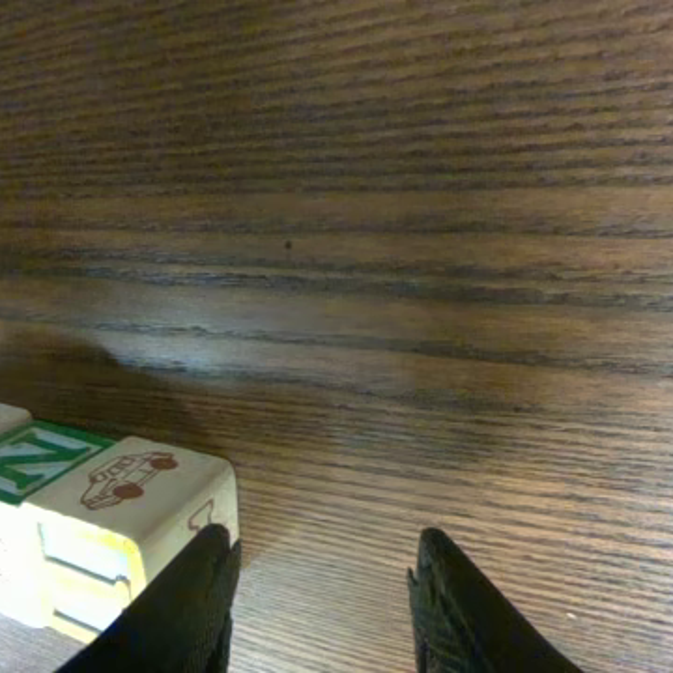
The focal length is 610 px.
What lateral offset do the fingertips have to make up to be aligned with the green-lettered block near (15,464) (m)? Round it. Left 0.07 m.
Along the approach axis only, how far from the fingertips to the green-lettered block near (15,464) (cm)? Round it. About 4 cm.
